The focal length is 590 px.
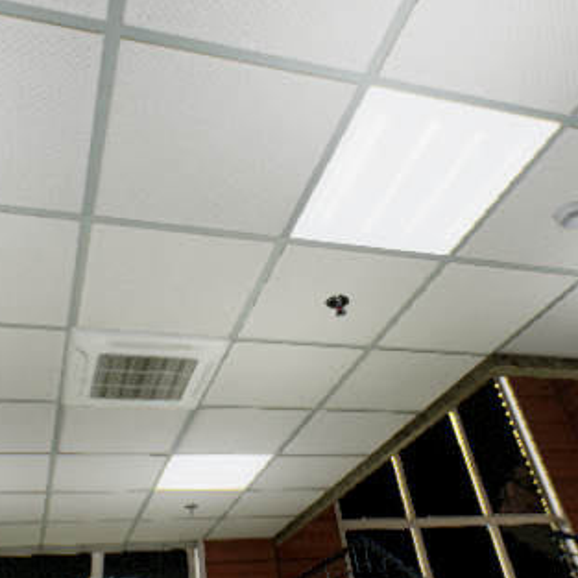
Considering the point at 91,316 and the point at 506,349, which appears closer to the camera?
the point at 91,316

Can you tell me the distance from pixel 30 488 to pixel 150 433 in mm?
1628

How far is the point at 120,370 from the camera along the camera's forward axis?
3.84m

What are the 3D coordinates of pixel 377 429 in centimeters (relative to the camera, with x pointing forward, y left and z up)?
(550, -76, -124)

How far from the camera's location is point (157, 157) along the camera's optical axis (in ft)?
8.16

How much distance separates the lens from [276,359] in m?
4.14

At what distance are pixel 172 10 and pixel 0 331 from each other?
2275 mm

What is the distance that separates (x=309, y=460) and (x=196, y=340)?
2.70m

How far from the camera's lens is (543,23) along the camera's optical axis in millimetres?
2262

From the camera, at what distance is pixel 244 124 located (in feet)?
7.93

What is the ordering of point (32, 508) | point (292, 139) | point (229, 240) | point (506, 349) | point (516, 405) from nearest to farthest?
point (292, 139) → point (229, 240) → point (506, 349) → point (32, 508) → point (516, 405)

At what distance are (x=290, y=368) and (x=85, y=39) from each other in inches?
111

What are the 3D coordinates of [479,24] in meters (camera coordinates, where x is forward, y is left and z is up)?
(2.22, -0.70, 0.99)

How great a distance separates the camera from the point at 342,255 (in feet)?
10.7

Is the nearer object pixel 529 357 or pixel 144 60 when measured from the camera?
pixel 144 60

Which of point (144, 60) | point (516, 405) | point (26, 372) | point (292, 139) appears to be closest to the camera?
point (144, 60)

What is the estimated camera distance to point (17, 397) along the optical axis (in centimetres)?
406

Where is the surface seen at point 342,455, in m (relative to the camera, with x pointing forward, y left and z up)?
(5.97, -0.49, -1.60)

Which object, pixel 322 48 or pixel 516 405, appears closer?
pixel 322 48

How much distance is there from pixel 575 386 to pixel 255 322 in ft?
31.2

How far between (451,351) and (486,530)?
21.2ft

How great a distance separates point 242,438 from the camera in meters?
5.25

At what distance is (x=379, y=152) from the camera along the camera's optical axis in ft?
8.78
